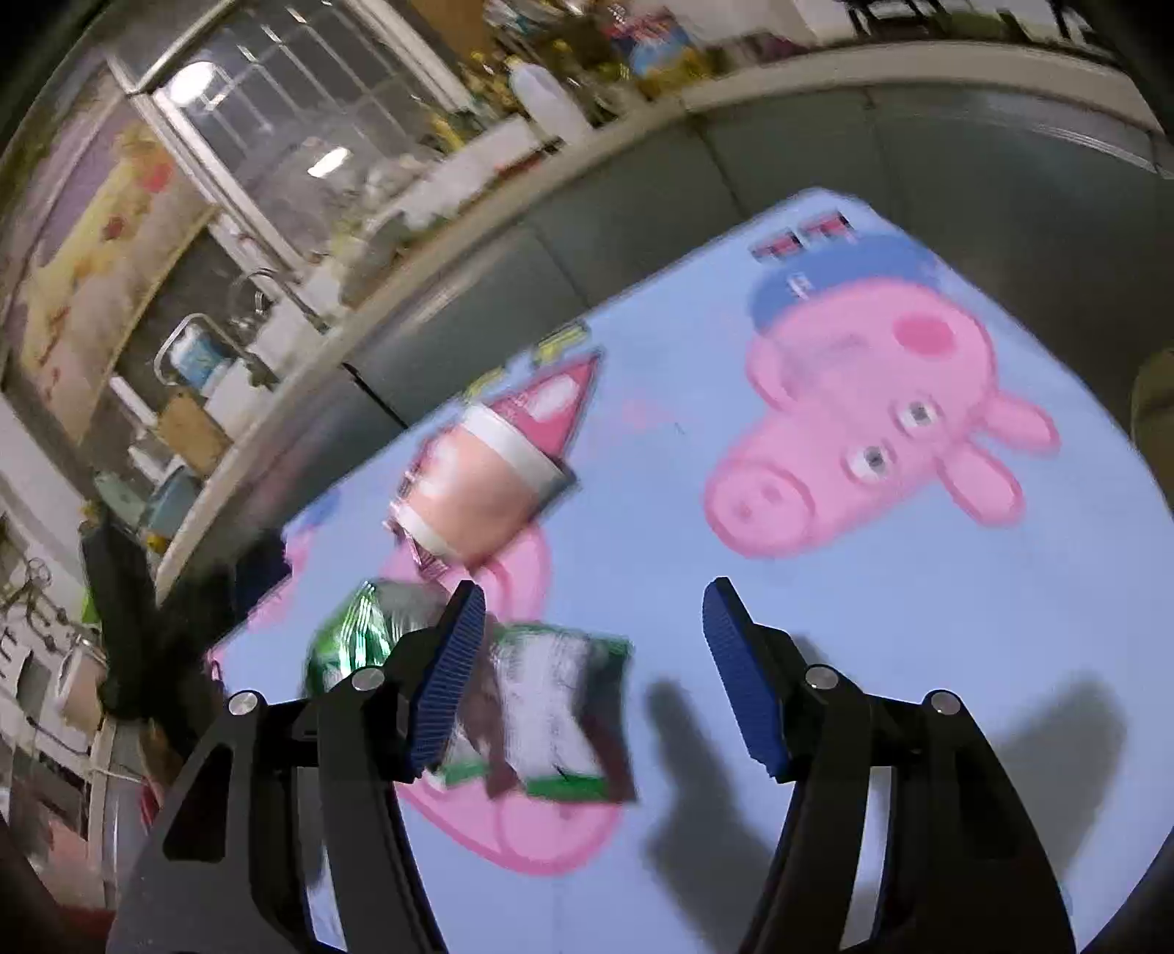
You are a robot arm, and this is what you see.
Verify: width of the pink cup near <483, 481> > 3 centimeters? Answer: Yes.
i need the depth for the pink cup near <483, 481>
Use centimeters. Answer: 23.6 centimeters.
